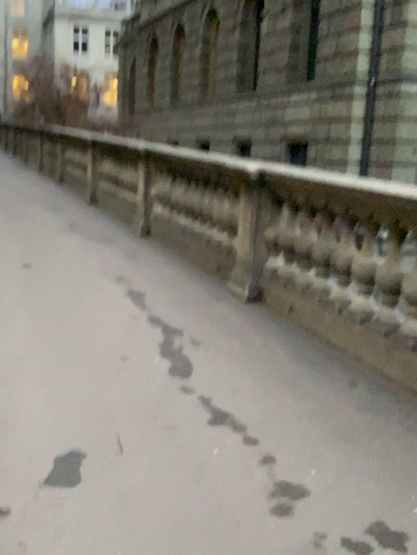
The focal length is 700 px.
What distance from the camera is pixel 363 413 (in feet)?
11.8

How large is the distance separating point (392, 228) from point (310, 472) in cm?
172

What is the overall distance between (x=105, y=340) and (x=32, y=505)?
1.75 metres

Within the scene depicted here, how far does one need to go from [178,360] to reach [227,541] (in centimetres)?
173

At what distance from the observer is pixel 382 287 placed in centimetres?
421

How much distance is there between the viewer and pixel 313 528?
2617 mm

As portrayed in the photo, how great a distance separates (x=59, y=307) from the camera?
4828mm

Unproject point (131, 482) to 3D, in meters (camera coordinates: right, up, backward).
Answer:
(-0.32, -0.85, -2.90)

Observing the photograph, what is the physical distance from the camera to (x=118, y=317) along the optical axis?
4.73m

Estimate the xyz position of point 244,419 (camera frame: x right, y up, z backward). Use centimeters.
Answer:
(18, -71, -350)

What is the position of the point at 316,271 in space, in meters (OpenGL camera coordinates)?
(0.74, 0.04, -4.85)

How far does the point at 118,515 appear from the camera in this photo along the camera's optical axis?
2.66m

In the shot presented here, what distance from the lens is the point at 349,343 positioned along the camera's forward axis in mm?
4369

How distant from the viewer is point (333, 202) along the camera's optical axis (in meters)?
4.82

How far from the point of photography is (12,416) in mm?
3414
